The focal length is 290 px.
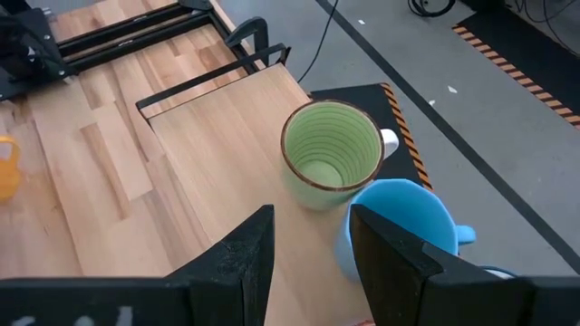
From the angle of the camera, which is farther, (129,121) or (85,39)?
(85,39)

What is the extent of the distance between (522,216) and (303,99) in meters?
1.506

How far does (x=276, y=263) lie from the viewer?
12.05 inches

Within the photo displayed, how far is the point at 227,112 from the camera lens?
381 mm

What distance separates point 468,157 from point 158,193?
1541 mm

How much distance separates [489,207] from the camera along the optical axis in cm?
139.2

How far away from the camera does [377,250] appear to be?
0.080m

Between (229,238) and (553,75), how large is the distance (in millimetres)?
2425

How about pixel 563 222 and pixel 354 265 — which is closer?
pixel 354 265

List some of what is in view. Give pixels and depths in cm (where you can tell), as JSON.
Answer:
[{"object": "green mug", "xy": [331, 155], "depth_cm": 31.8}, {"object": "blue mug", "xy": [404, 225]}]

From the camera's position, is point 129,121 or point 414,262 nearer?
point 414,262

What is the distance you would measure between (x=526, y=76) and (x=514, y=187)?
796 mm

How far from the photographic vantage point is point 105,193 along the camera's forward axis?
18.85 inches

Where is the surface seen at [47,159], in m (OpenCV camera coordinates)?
(-0.412, -0.009, 0.499)

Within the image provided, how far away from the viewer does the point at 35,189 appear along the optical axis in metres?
0.475

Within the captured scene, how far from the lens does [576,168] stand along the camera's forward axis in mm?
1511

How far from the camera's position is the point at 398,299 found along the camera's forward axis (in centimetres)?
7.0

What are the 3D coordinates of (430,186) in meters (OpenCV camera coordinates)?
(0.687, 0.103, 1.422)
